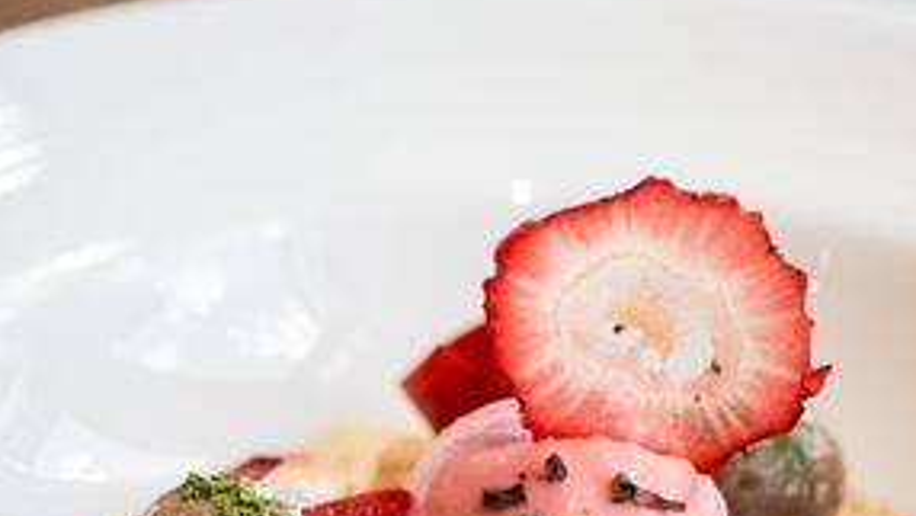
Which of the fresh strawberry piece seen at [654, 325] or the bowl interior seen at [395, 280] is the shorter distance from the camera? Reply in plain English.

The fresh strawberry piece is nearer.

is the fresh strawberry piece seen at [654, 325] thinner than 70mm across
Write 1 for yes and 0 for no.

1

